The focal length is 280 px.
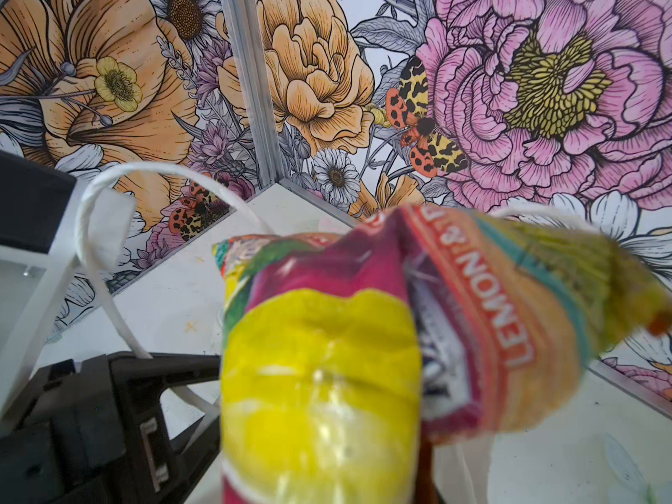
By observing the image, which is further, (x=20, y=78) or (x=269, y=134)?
(x=269, y=134)

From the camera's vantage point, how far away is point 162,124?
496mm

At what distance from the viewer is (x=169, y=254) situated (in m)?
0.616

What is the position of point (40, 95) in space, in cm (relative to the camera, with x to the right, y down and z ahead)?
(-37.0, -18.4, 37.3)

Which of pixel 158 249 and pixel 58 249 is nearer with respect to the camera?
pixel 58 249

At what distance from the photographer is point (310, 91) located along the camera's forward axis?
1.726 ft

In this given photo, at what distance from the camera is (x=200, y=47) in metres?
0.492

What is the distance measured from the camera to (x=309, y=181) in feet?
2.235

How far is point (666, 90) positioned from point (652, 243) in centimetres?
15.4

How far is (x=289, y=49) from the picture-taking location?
506mm

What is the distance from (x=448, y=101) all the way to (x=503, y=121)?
0.073 m

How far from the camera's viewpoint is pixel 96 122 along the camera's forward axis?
1.398ft

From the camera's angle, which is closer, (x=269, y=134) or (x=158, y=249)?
(x=158, y=249)

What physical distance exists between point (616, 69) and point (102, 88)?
2.008ft

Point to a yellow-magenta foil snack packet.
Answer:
[321, 371]

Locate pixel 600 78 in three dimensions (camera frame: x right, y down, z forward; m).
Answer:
(0.257, -0.157, 0.277)

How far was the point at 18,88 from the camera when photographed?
1.170ft

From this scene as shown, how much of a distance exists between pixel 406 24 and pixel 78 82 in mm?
435
